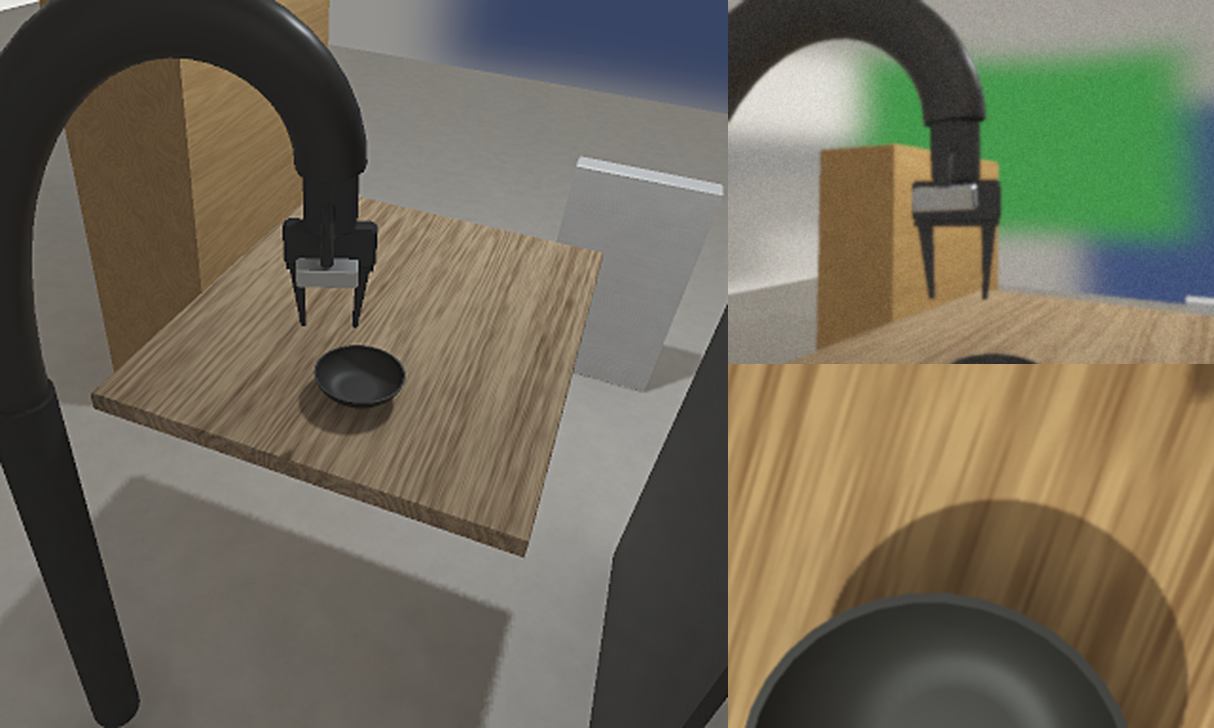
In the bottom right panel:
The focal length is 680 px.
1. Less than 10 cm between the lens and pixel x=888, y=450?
No
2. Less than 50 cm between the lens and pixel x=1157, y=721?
Yes
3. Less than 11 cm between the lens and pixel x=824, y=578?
No
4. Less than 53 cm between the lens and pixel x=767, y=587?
Yes
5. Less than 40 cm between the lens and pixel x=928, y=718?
Yes
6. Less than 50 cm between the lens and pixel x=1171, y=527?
Yes
